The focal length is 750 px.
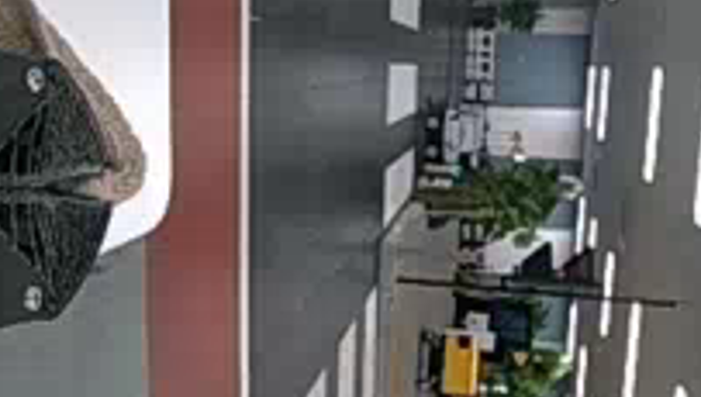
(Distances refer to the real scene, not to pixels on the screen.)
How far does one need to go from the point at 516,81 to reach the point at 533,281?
27.324 feet

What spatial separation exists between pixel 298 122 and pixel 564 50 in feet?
36.393

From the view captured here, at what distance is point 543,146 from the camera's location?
14310 millimetres

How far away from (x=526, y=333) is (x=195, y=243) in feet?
34.164

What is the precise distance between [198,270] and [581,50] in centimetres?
1242.5

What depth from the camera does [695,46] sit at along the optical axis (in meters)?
6.643

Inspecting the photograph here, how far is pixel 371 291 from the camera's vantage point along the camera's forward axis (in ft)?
20.740

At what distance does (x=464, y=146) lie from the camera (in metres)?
9.450

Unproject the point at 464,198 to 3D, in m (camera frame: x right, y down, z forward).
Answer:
(1.340, -0.005, 8.807)

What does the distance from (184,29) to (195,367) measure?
1305 mm

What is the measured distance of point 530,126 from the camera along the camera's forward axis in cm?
1431.4

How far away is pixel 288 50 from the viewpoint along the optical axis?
3762 millimetres

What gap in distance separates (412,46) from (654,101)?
9.255 feet

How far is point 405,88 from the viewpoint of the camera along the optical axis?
757.4 centimetres

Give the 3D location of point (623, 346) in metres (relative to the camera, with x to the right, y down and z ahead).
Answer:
(3.315, 1.800, 9.081)

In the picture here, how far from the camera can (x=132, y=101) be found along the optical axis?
21.95 inches

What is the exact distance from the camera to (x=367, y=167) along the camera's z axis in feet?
19.188

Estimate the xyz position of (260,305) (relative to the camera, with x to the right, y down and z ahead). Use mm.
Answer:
(-424, 506, 3577)
